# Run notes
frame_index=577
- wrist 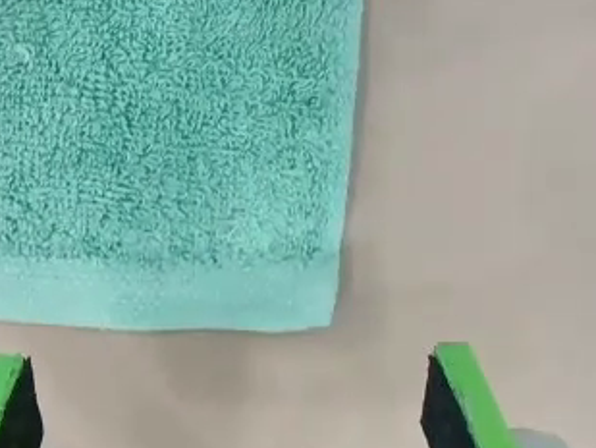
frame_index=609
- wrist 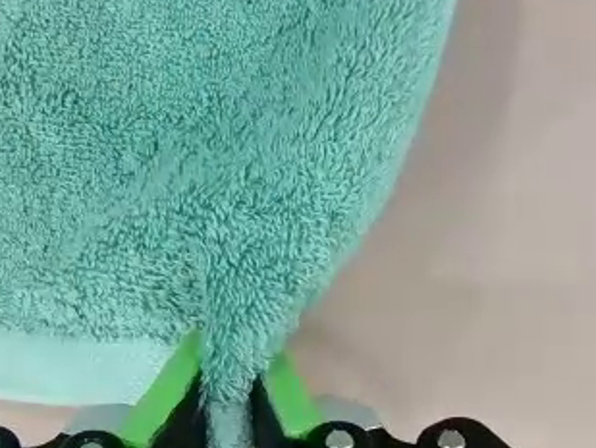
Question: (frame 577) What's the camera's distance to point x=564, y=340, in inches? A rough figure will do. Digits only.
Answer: 8

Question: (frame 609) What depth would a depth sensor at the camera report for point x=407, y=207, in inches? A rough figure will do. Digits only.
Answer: 7

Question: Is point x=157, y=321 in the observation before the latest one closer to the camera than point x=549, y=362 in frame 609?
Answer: yep

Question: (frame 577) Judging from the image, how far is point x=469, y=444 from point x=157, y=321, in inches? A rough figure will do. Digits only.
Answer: 3

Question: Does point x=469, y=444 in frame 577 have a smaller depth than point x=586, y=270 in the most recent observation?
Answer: yep

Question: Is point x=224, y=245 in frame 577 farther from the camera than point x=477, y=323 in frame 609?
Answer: nope

